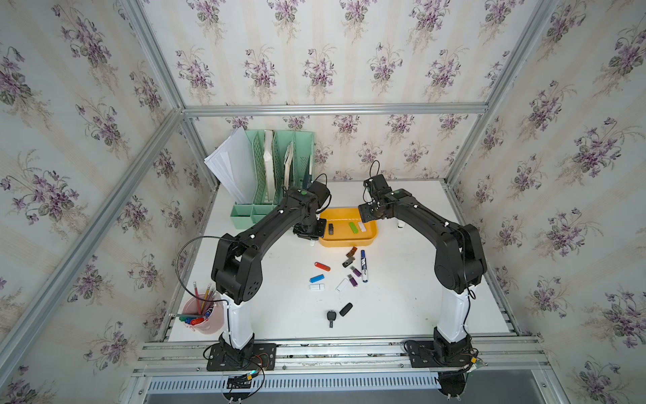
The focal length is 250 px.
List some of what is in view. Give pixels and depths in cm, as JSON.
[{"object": "blue usb drive", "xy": [320, 277], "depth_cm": 91.2}, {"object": "small white usb drive", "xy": [312, 287], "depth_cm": 88.2}, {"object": "red usb drive", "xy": [321, 265], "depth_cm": 94.5}, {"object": "white book in organizer", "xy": [268, 157], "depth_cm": 94.5}, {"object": "black oval usb drive", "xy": [349, 305], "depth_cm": 84.6}, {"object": "white paper stack", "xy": [234, 161], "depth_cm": 96.0}]
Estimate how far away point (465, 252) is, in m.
0.562
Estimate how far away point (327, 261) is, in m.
0.956
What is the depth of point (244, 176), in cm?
99.7
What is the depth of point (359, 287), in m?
0.891
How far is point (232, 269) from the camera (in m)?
0.522
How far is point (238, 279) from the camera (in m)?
0.495
